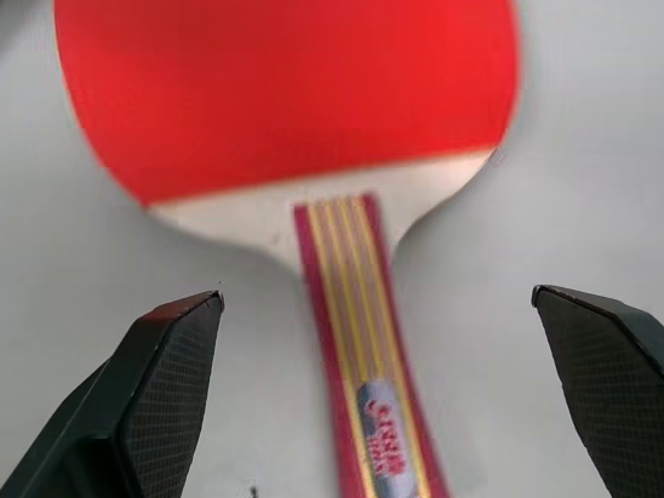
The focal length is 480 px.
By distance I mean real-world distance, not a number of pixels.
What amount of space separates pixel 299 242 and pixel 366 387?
5.2 cm

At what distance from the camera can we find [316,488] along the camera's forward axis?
158mm

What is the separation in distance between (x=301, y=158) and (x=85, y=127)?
71mm

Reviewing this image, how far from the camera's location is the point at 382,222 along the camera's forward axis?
0.17 m

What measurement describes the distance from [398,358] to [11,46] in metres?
0.18

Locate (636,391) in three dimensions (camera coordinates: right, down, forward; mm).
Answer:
(46, 21, 70)

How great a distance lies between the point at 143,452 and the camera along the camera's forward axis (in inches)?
2.48

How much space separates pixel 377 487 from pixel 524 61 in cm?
18.2

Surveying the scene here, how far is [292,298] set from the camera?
175 mm

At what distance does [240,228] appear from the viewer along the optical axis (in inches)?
6.30

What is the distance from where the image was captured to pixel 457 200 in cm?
19.3

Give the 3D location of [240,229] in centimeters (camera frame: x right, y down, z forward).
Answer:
(-3.1, -0.6, 16.0)

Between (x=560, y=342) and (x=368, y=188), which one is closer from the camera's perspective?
(x=560, y=342)

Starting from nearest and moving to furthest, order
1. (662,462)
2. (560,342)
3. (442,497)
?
1. (662,462)
2. (560,342)
3. (442,497)

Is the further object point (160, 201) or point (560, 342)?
point (160, 201)

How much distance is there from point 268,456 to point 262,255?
71 millimetres

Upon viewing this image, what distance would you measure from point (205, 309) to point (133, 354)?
0.99 inches

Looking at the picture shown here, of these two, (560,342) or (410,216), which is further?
(410,216)

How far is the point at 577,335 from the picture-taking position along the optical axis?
0.288 ft

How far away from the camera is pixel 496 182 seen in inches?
7.69

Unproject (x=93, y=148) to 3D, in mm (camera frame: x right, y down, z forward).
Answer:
(-77, -33, 154)

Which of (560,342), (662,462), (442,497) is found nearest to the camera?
(662,462)

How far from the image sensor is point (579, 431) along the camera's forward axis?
0.284ft
